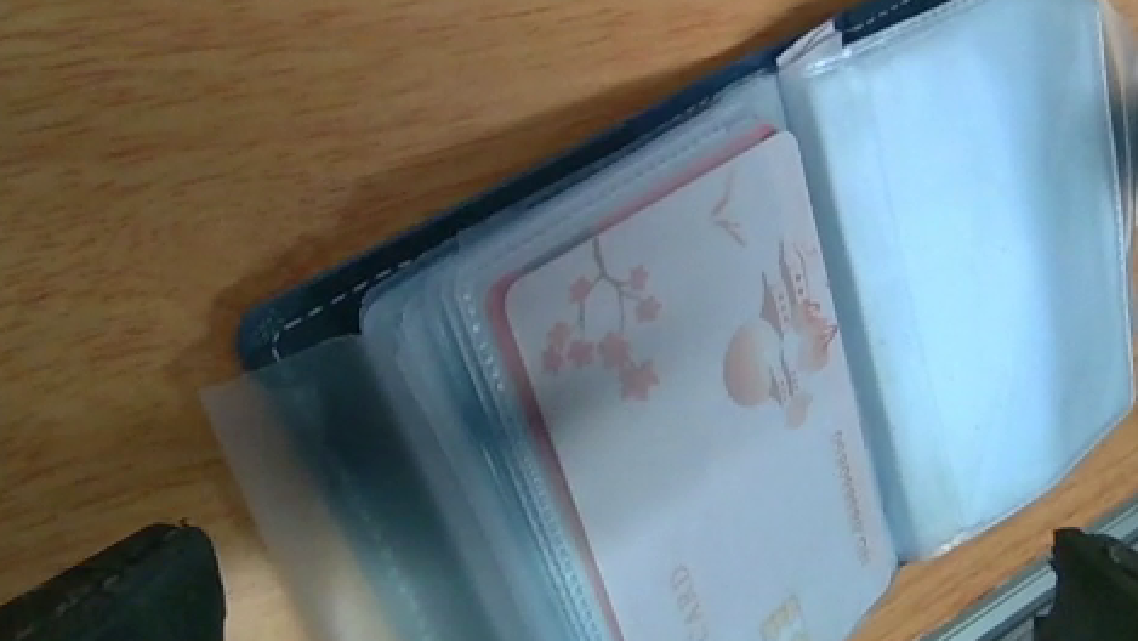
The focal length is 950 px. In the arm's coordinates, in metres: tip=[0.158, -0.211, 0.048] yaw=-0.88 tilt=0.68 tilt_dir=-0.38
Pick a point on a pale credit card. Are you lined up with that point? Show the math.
Pale credit card: pixel (692, 450)
Where the gripper would land if it went straight down: (512, 502)
Offset right in the image ≈ 0.028 m
Offset up in the image ≈ 0.001 m
Image right, in the arm's axes = (cos(yaw), sin(yaw)) = (cos(-0.88), sin(-0.88)) = (0.637, -0.771)
Image up, in the arm's axes = (-sin(yaw), cos(yaw)) = (0.771, 0.637)
Move = offset right × image right + offset up × image up = 0.028 × (0.637, -0.771) + 0.001 × (0.771, 0.637) = (0.019, -0.021) m
Goal = tip + move = (0.158, -0.211) + (0.019, -0.021) = (0.177, -0.232) m
Distance to move = √(0.019² + (-0.021)²) = 0.028 m
Lined up (within 0.02 m)? 0.028 ≥ 0.02, so no
